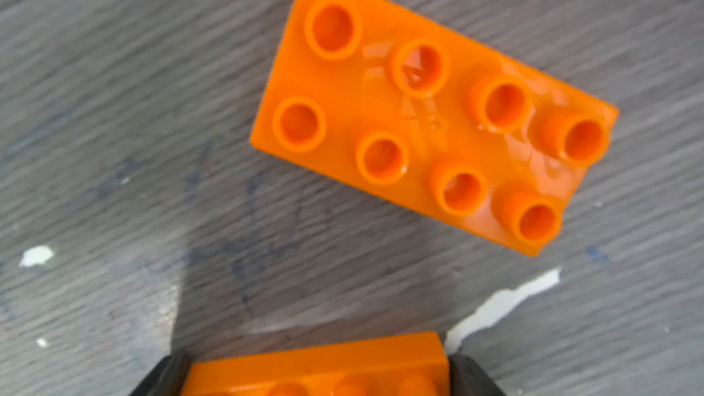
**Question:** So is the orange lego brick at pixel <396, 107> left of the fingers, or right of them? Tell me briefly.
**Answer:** Right, that's it.

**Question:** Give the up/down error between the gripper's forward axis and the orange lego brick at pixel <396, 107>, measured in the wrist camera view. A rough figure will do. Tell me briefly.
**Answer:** A correction of 0.07 m up.

